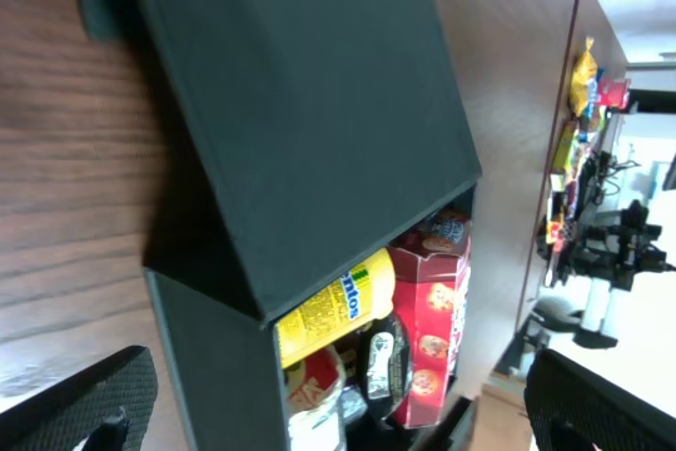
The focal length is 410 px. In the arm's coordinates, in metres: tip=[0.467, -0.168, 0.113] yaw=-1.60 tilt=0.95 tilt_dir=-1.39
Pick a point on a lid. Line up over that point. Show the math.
Lid: at (316, 87)
Spot straight below the gripper: (89, 255)
Offset right in the image ≈ 0.071 m
Offset up in the image ≈ 0.067 m
Image right, in the arm's axes = (cos(yaw), sin(yaw)) = (cos(-1.60), sin(-1.60)) = (-0.029, -1.000)
Image up, in the arm's axes = (-sin(yaw), cos(yaw)) = (1.000, -0.029)
Move = offset right × image right + offset up × image up = 0.071 × (-0.029, -1.000) + 0.067 × (1.000, -0.029) = (0.065, -0.073) m
Target = tip + move = (0.467, -0.168) + (0.065, -0.073) = (0.532, -0.241) m
Distance to move = √(0.065² + (-0.073)²) = 0.098 m
Lined up before moving (within 0.02 m)? 0.098 ≥ 0.02, so no
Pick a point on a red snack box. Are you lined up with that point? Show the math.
Red snack box: at (430, 251)
Spot straight below the gripper: (89, 255)
Offset right in the image ≈ 0.151 m
Offset up in the image ≈ -0.023 m
Image right, in the arm's axes = (cos(yaw), sin(yaw)) = (cos(-1.60), sin(-1.60)) = (-0.029, -1.000)
Image up, in the arm's axes = (-sin(yaw), cos(yaw)) = (1.000, -0.029)
Move = offset right × image right + offset up × image up = 0.151 × (-0.029, -1.000) + (-0.023) × (1.000, -0.029) = (-0.027, -0.150) m
Target = tip + move = (0.467, -0.168) + (-0.027, -0.150) = (0.440, -0.318) m
Distance to move = √((-0.027)² + (-0.150)²) = 0.152 m
Lined up (within 0.02 m)? 0.152 ≥ 0.02, so no
